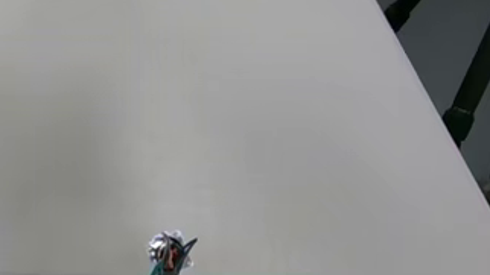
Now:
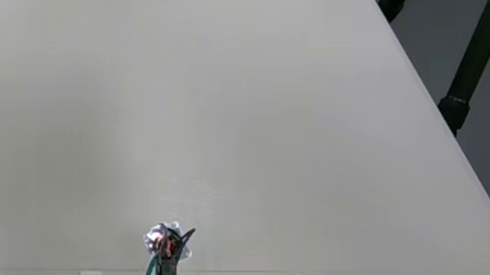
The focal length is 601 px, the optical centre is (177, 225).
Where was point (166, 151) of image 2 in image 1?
[170, 158]
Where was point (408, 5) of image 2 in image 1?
[414, 15]
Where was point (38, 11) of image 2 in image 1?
[45, 14]
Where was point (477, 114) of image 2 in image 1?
[481, 125]
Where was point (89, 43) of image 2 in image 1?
[94, 47]
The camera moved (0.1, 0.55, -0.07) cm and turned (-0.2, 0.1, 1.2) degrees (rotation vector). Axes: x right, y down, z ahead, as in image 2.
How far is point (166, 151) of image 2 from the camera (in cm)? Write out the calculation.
Match in image 1: (170, 158)
Lens distortion: small
Corrected for the turn = (170, 158) rotated by (0.2, -0.1, -1.2) degrees = (168, 156)
Shift in y = 156 − 151 = 5 px, too small to triangulate
Estimated depth ≈ 67.3 cm
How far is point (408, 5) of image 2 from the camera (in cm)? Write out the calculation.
Match in image 1: (414, 15)
Lens distortion: small
Corrected for the turn = (414, 15) rotated by (0.2, -0.1, -1.2) degrees = (409, 8)
Shift in y = 8 − 5 = 3 px, too small to triangulate
Estimated depth ≈ 273.7 cm
